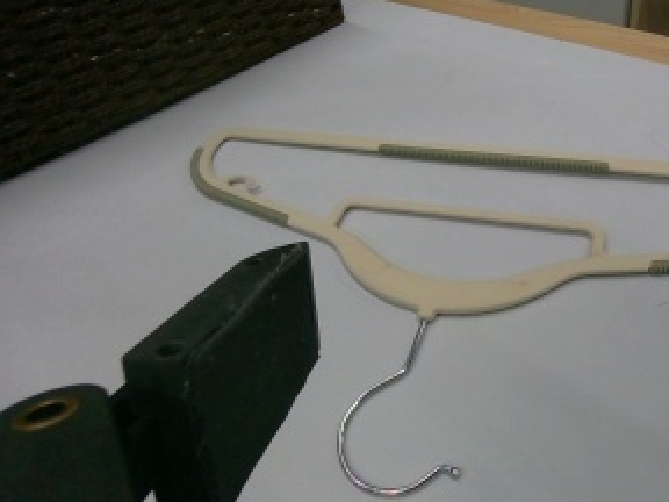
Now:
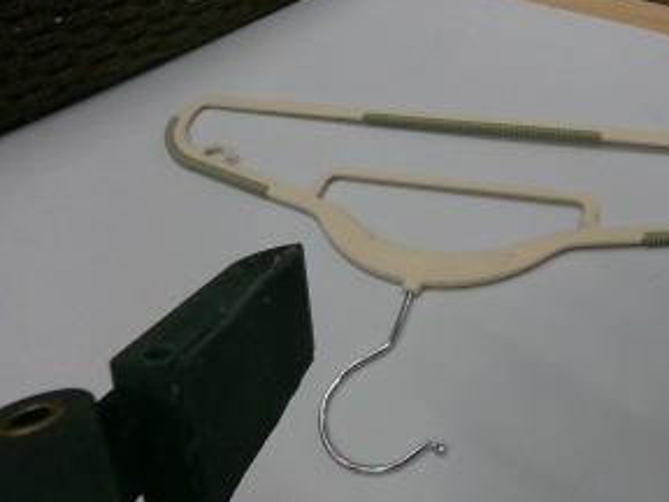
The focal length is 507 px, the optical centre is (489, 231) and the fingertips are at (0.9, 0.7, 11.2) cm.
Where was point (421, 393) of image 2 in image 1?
[436, 417]
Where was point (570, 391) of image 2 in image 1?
[580, 414]
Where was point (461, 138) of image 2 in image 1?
[473, 168]
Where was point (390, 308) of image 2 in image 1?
[405, 335]
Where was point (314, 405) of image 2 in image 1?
[333, 430]
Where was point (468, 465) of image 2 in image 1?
[481, 486]
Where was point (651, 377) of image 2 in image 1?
[659, 400]
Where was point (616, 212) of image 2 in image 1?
[624, 241]
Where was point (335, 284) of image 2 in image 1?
[352, 311]
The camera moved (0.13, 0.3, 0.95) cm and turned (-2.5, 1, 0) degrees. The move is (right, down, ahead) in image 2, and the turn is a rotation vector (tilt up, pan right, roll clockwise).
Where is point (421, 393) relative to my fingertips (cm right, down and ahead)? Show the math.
Same point in image 1: (436, 417)
Lens distortion: small
With the camera's turn undone = (436, 417) rotated by (2.5, -1, 0) degrees = (428, 393)
Shift in x = 428 − 421 = 7 px, too small to triangulate
Depth by eye ≈ 19.6 cm
Right of the camera = (x − centre x) × depth ÷ focal length = (421 − 489) × 19.6 ÷ 507 = -2.6 cm
Down from the camera = (y − centre y) × depth ÷ focal length = (393 − 231) × 19.6 ÷ 507 = 6.3 cm
From the fingertips = (right, down, depth) − fingertips = (-2.6, 6.3, 19.6) − (0.9, 0.7, 11.2) = (-3.5, 5.6, 8.4) cm
Between the fingers? no
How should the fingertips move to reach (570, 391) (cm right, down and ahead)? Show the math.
Same point in image 1: (580, 414)
Lens distortion: small
With the camera's turn undone = (580, 414) rotated by (2.5, -1, 0) degrees = (570, 389)
Shift in y = 389 − 391 = -2 px, too small to triangulate
Depth by eye ≈ 19.3 cm
Right of the camera = (x − centre x) × depth ÷ focal length = (570 − 489) × 19.3 ÷ 507 = 3.1 cm
Down from the camera = (y − centre y) × depth ÷ focal length = (391 − 231) × 19.3 ÷ 507 = 6.1 cm
From the fingertips = (right, down, depth) − fingertips = (3.1, 6.1, 19.3) − (0.9, 0.7, 11.2) = (2.2, 5.4, 8.1) cm
Between the fingers? no
